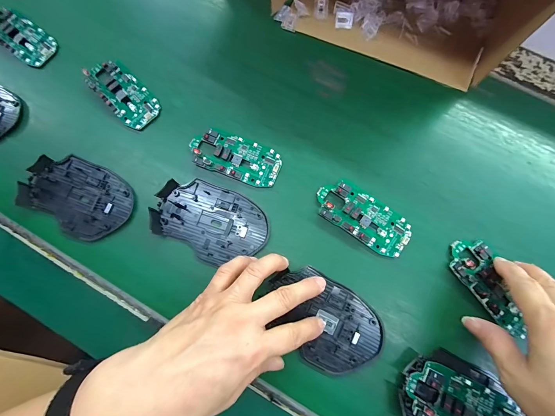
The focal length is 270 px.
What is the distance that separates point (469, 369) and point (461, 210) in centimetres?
14.7

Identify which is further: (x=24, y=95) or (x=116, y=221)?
(x=24, y=95)

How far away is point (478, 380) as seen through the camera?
0.793ft

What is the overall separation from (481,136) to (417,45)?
0.406 feet

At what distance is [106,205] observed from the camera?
0.939 feet

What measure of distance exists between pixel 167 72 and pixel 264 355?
317mm

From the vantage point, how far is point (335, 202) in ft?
0.93

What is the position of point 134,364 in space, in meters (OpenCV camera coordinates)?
(-0.093, 0.102, 0.178)

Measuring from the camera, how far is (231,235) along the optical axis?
0.914ft

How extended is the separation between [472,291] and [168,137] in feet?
1.13

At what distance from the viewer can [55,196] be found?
286 millimetres

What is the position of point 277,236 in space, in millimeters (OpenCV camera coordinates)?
(-1, 29, 279)

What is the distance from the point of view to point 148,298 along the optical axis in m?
0.35

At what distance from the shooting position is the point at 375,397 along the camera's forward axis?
0.25 metres

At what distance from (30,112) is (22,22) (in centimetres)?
11.3

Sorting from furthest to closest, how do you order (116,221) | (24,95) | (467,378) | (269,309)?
1. (24,95)
2. (116,221)
3. (467,378)
4. (269,309)

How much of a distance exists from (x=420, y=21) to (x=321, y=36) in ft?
0.37

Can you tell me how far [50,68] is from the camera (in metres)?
0.32

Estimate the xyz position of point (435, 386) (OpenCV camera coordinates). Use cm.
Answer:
(13.7, 15.5, 23.7)

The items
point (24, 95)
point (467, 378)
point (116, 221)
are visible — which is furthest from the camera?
point (24, 95)

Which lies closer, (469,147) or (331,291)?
(331,291)

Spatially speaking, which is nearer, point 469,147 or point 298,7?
point 469,147

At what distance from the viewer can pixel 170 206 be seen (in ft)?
0.94
